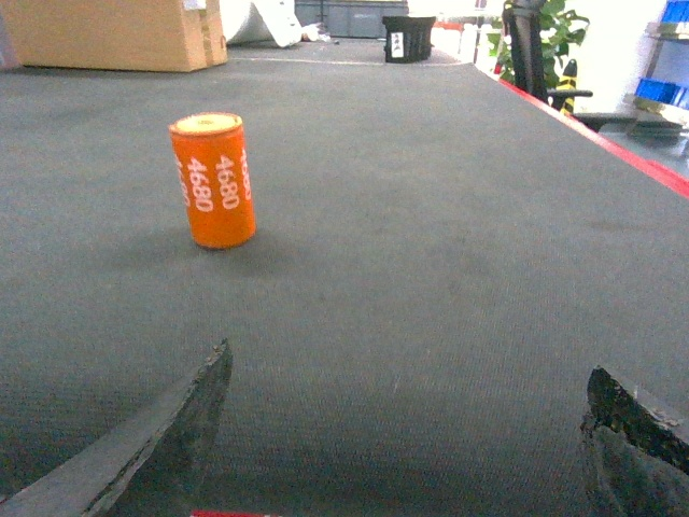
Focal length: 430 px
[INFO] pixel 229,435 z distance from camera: 0.193 m
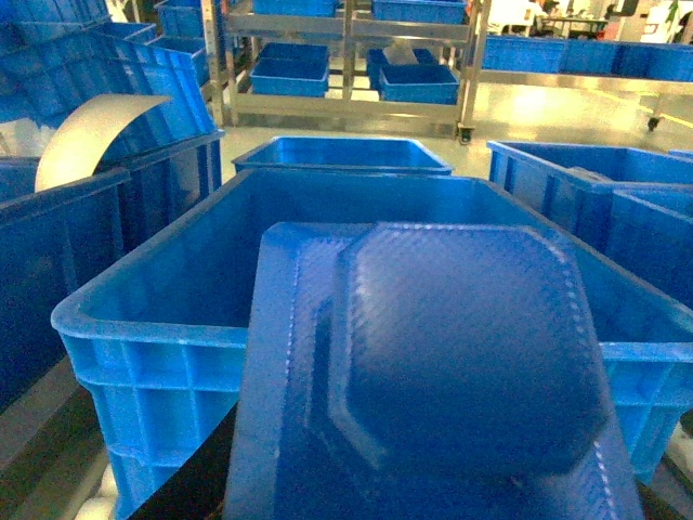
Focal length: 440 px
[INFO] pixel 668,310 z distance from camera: 0.236 m
